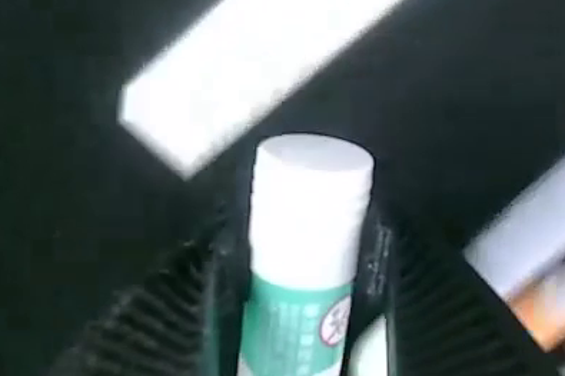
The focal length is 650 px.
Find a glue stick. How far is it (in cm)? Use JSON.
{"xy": [313, 179], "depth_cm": 11.0}
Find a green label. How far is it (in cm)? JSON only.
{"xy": [291, 350], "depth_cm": 12.2}
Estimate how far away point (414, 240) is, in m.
0.117
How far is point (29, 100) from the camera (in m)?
0.120
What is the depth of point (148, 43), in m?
0.116
